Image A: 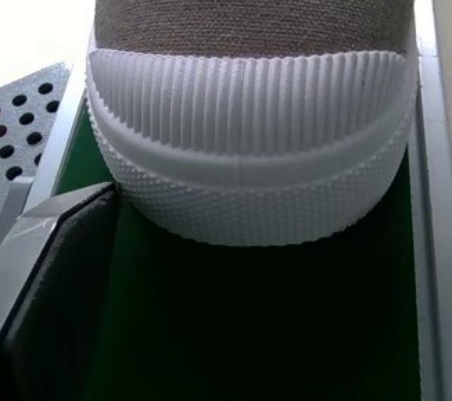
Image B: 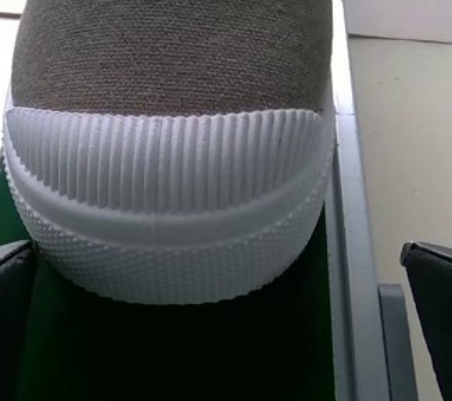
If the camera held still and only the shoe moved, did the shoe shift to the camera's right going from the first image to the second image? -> no
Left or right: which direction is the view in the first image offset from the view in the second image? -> left
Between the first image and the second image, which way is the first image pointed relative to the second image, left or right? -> left
